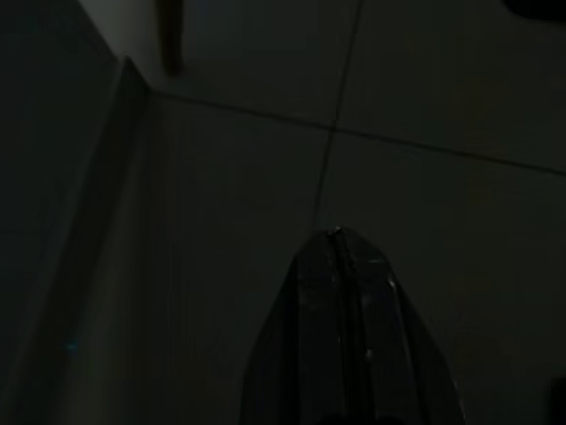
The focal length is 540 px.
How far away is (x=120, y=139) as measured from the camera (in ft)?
2.28

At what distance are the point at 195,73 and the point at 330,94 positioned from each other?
0.19 m

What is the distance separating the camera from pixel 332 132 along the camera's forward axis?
0.73 metres

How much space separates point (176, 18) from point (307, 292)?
68.9 centimetres

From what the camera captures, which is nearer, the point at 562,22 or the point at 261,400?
the point at 261,400

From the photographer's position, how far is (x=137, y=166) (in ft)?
2.35

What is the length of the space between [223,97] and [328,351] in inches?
27.53

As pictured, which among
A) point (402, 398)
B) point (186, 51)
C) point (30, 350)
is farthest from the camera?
point (186, 51)

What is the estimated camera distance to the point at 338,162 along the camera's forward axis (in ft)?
2.38

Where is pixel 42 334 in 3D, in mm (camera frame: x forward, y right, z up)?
(629, -277, -140)

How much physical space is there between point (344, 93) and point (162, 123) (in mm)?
256

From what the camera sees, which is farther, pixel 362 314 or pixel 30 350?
pixel 30 350

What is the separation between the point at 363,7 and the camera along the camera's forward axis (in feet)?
2.52

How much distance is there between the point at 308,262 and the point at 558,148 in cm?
76.6

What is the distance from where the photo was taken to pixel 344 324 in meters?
0.08

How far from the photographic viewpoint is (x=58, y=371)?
0.67 metres

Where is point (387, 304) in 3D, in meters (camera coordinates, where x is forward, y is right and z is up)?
(0.081, 0.016, -0.014)

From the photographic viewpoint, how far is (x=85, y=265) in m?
0.69

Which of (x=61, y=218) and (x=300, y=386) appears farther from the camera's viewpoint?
(x=61, y=218)

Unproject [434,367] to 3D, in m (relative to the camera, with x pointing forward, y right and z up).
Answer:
(0.074, 0.021, -0.021)

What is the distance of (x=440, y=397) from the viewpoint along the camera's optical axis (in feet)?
0.23

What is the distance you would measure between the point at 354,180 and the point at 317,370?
0.66 m

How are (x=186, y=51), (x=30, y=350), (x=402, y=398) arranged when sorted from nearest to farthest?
(x=402, y=398) → (x=30, y=350) → (x=186, y=51)
